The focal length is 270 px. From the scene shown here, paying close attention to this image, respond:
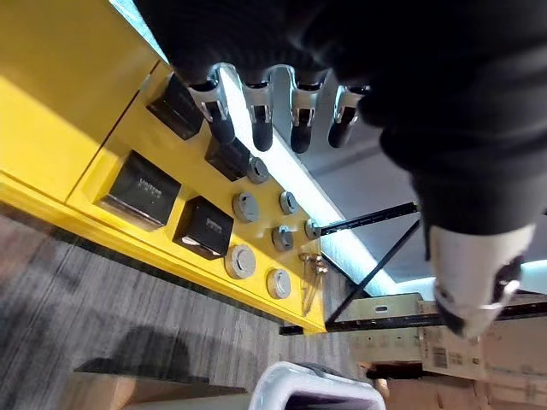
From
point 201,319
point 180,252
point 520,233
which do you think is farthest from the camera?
point 201,319

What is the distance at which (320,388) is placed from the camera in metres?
0.277

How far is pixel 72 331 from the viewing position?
0.470m

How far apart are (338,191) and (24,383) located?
4.138 feet

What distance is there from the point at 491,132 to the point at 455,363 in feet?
4.681

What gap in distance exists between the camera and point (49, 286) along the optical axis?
460 mm

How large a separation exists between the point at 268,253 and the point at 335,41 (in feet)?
2.175

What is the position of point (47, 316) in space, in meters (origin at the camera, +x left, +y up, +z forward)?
(0.388, -0.161, 0.447)

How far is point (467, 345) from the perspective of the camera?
3.815 ft

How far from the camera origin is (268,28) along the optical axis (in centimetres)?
8.5

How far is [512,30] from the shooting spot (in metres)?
0.059

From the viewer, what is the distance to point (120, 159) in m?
0.402

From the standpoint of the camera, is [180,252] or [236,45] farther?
[180,252]

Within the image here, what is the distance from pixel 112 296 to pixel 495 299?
61.3 centimetres

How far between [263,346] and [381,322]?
1.293ft

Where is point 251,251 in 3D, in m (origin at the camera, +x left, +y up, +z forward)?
(0.064, -0.071, 0.613)

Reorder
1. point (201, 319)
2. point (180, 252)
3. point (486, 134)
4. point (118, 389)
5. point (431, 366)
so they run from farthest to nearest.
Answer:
point (431, 366)
point (201, 319)
point (180, 252)
point (118, 389)
point (486, 134)

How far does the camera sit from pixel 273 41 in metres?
0.090

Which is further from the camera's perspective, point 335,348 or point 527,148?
point 335,348

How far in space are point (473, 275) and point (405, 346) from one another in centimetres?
142.6

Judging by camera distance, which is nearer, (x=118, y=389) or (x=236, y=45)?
(x=236, y=45)

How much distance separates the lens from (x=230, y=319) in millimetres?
807

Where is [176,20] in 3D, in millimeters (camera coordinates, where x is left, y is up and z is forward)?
(34, 65, 87)
